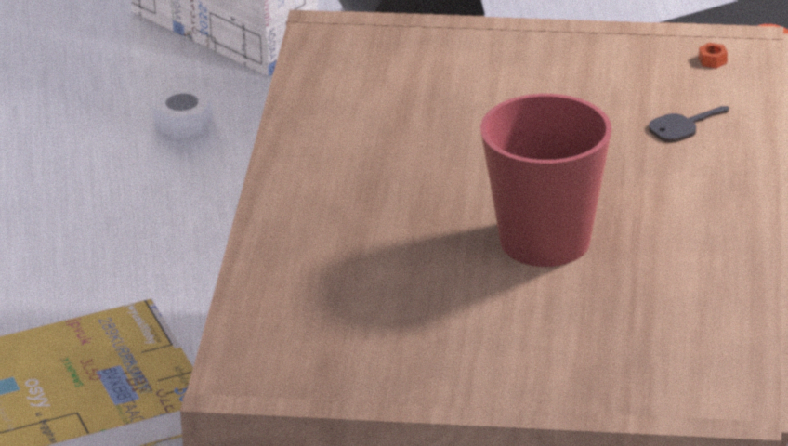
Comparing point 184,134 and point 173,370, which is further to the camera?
point 184,134

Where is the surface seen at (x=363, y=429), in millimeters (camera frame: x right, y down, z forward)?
(-16, 108, 1589)

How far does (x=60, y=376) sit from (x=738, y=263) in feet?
1.670

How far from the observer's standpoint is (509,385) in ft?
5.279

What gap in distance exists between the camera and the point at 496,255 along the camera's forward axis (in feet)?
5.611

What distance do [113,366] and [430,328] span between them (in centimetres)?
40.1

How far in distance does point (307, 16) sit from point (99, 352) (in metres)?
0.268

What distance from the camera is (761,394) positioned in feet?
5.241

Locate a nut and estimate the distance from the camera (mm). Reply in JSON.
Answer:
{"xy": [713, 55], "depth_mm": 1871}

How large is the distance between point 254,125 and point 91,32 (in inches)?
7.73

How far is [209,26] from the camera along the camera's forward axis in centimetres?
236.5

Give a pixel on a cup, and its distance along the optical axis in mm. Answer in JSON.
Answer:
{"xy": [545, 175], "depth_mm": 1654}

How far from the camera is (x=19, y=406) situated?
1963 mm

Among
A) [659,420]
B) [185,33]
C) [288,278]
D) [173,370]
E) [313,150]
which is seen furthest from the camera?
[185,33]

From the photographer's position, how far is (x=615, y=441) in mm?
1576

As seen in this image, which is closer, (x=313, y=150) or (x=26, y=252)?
(x=313, y=150)

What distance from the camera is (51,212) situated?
2191mm

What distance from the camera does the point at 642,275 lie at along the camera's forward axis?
5.547 feet

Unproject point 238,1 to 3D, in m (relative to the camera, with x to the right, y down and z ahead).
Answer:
(-0.119, -0.170, 2.326)
